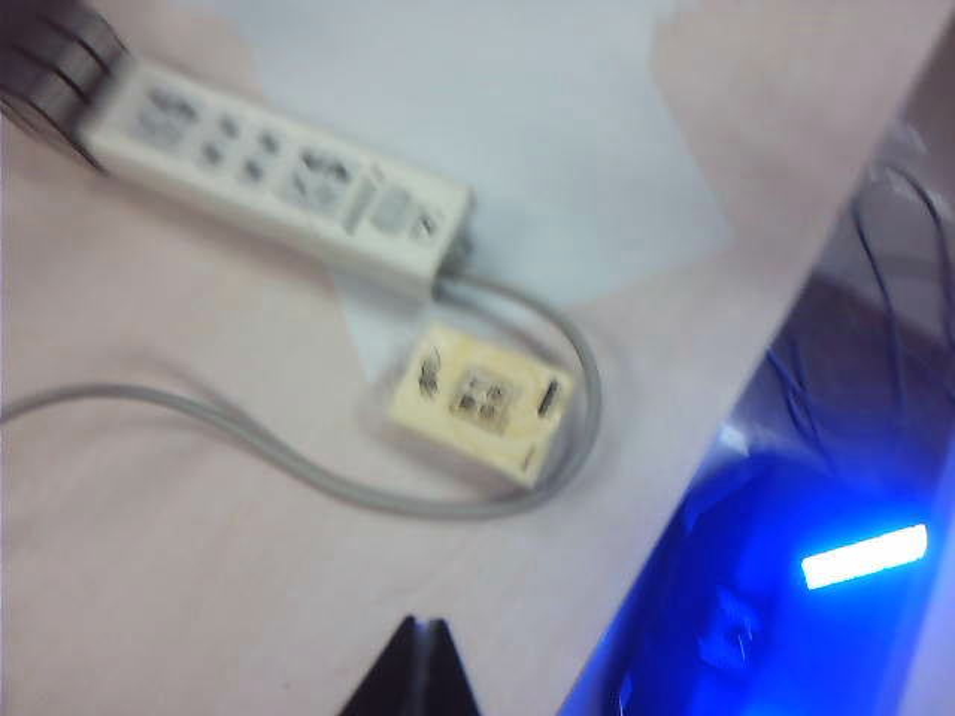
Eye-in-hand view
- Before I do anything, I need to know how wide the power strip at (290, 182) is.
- 5.9 cm
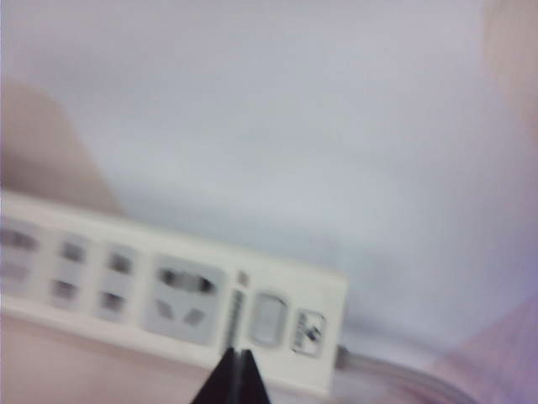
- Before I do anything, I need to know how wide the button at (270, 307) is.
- 1.4 cm
